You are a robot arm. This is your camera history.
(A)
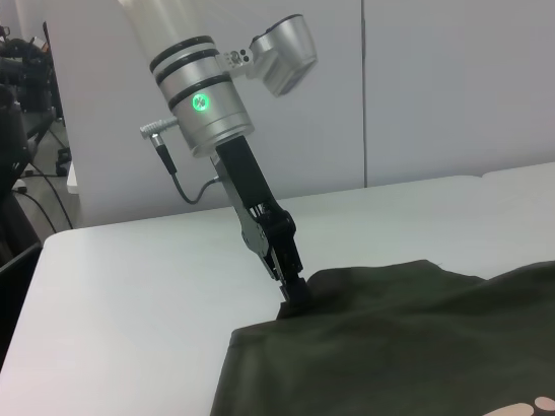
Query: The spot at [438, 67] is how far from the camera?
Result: 0.863 m
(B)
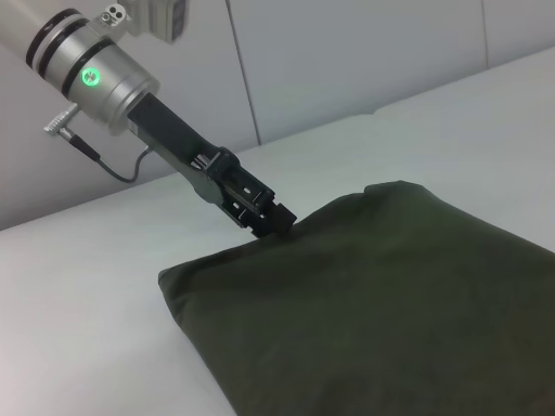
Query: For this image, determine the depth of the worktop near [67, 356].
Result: 0.484 m
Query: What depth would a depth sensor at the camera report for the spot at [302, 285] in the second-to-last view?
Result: 0.542 m
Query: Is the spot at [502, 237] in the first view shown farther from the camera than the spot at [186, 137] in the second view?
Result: yes
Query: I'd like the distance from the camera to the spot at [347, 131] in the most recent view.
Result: 0.856 m
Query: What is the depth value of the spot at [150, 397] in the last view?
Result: 0.414 m
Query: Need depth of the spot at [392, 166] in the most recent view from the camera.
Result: 0.698 m
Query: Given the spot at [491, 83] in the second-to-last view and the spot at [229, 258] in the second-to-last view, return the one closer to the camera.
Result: the spot at [229, 258] in the second-to-last view
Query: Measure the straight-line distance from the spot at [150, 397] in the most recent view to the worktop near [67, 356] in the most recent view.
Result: 0.102 m
